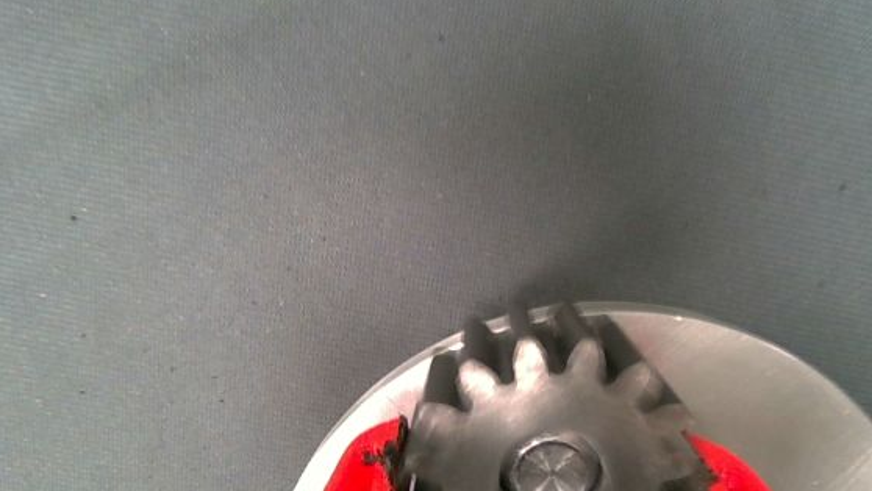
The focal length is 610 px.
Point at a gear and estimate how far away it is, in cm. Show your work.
Position in the image: (541, 458)
Opposite edges: (416, 473), (679, 436)
Span in pixels = √((679 − 416)² + (473 − 436)²) = 266 px
True span ≈ 3.6 cm
Depth = focal length × true span / span in pixels = 610 × 3.6 / 266 = 8.3 cm
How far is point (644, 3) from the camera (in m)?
0.104
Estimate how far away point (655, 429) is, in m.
0.082
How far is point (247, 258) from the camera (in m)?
0.112
